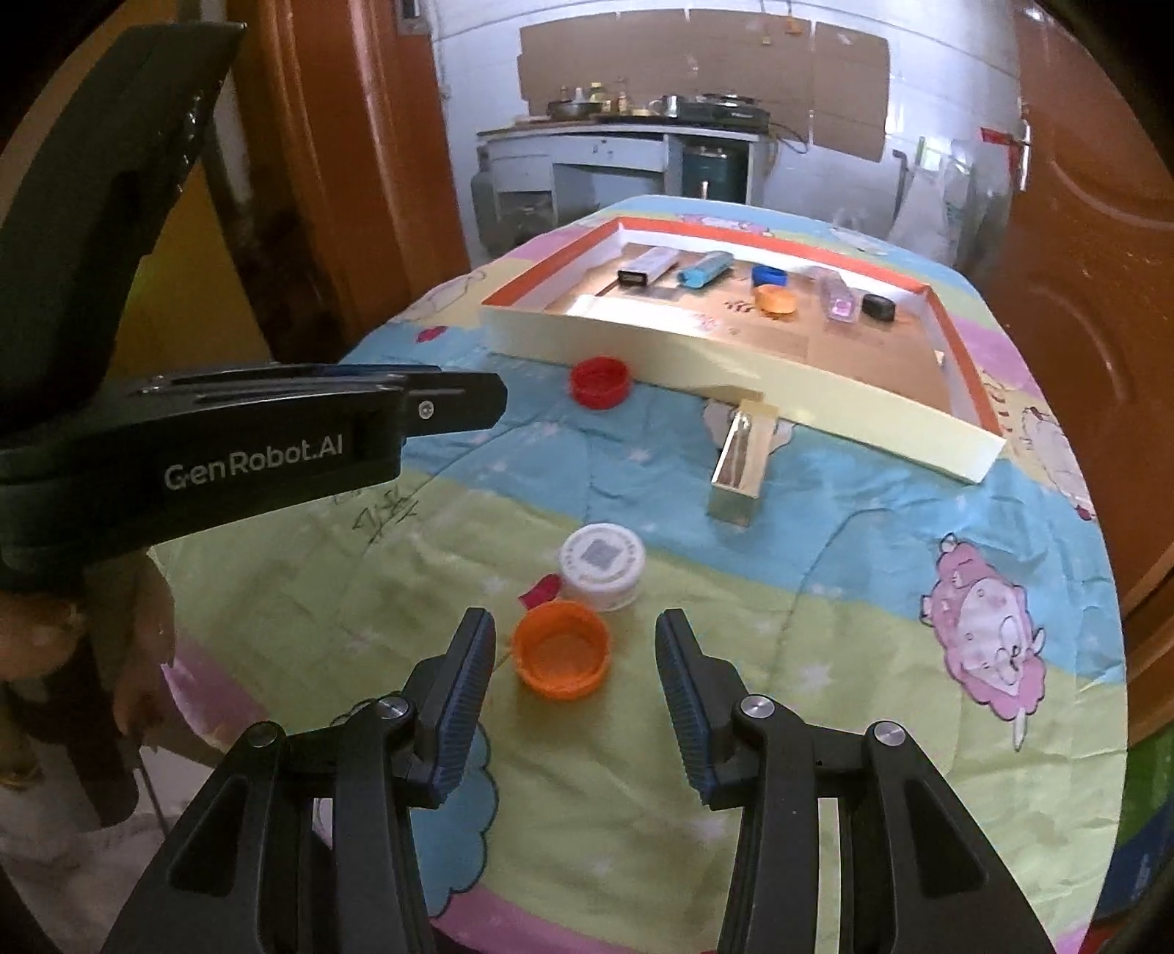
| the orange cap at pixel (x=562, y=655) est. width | 3 cm. |
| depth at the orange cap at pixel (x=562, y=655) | 14 cm. |
